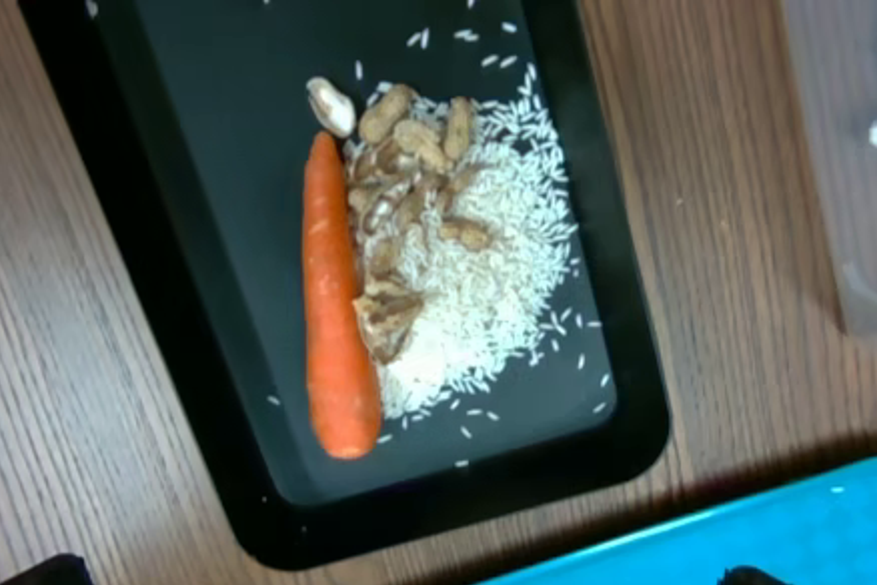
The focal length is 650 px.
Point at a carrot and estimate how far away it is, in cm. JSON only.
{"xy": [339, 371], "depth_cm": 26.7}
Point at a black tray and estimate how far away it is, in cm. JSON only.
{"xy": [179, 73], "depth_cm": 26.8}
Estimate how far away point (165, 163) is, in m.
0.28
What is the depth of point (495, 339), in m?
0.29
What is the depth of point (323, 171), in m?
0.26
